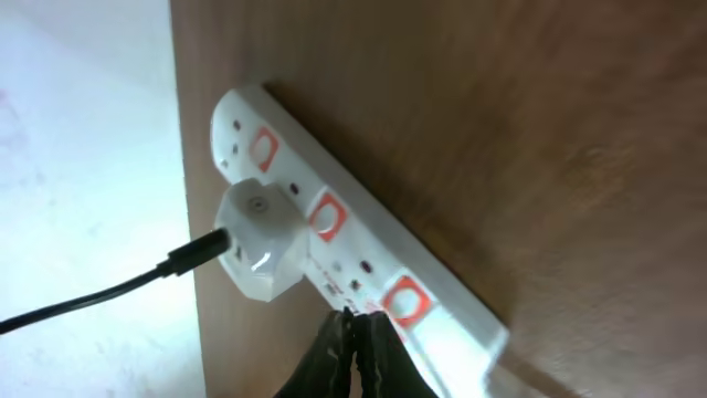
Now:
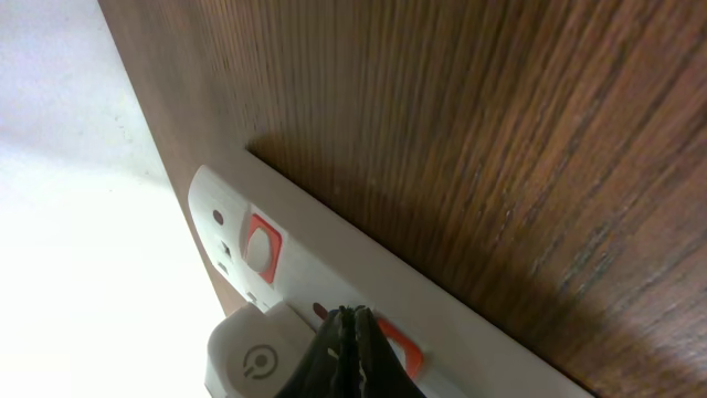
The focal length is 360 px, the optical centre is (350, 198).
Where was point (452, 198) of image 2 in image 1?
[377, 133]
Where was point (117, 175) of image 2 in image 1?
[140, 84]
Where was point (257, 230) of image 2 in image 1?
[264, 137]
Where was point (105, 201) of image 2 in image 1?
[125, 103]
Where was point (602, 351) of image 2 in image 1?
[429, 218]
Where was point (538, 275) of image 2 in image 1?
[408, 178]
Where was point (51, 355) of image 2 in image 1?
[49, 219]
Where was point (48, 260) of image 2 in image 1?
[70, 139]
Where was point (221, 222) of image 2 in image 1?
[238, 129]
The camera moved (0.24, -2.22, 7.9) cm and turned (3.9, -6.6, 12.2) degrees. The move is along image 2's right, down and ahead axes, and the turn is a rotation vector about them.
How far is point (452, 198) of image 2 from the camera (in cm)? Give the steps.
In image 1: (377, 133)
Lens distortion: small
Without the rotation = (377, 133) rotated by (-3.9, 6.6, -12.2) degrees = (407, 149)
Shift in y = 149 - 198 = -49 px
Pixels from centre = 149 - 198 = -49 px
Depth = (focal length * move down - pixels from centre * move ahead) / shift = (360 * (-2.22) - (-49) * 7.9) / (-49) = (-799.2 - (-387.1)) / (-49) = -412.1 / (-49) = 8.4 cm
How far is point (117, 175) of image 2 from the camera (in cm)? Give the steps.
In image 1: (140, 84)
Lens distortion: small
Without the rotation = (140, 84) rotated by (-3.9, 6.6, -12.2) degrees = (180, 155)
Shift in x = 180 - 117 = 63 px
Pixels from centre = 180 - 350 = -170 px
Depth = (focal length * move right - pixels from centre * move ahead) / shift = (360 * 0.24 - (-170) * 7.9) / 63 = (86.4 - (-1343)) / 63 = 1429.4 / 63 = 22.7 cm
